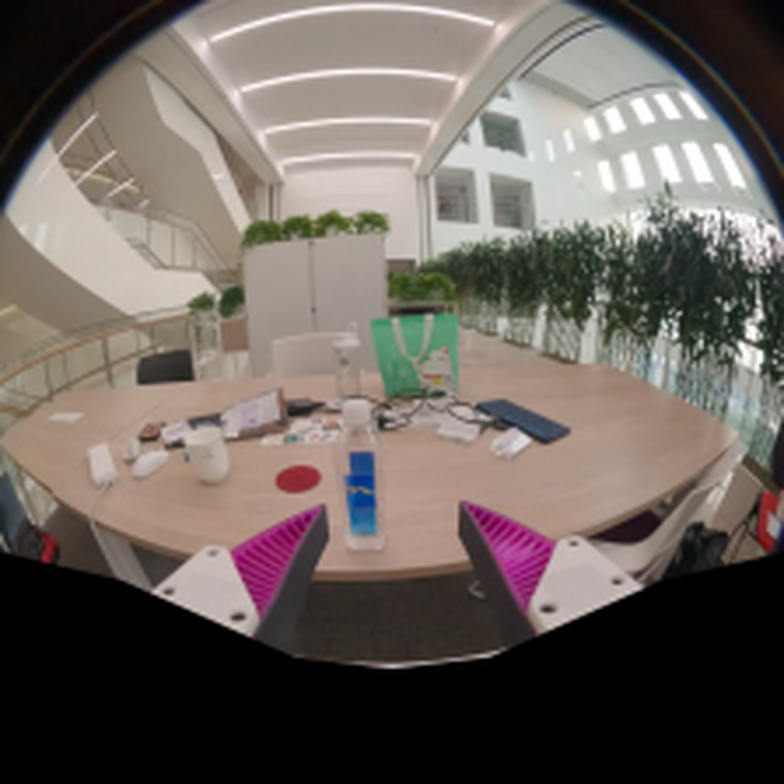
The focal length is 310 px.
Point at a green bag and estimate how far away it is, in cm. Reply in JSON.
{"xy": [414, 351], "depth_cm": 93.2}
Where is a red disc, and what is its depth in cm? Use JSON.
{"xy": [299, 477], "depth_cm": 55.7}
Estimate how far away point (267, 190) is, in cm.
594.9
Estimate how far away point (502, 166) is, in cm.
472.8
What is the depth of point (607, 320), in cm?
233.7
